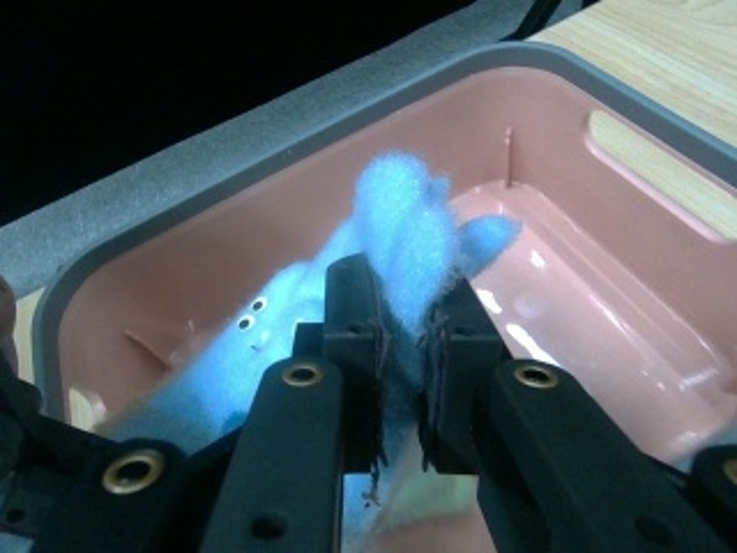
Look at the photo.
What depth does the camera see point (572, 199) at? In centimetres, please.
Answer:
Approx. 27.4 cm
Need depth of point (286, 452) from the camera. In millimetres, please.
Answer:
Approx. 57 mm
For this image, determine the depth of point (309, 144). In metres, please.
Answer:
Approx. 0.239 m
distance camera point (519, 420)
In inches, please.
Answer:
Approx. 2.5 in
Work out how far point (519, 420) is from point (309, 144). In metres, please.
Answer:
Approx. 0.199 m
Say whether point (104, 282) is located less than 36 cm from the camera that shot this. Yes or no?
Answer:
Yes
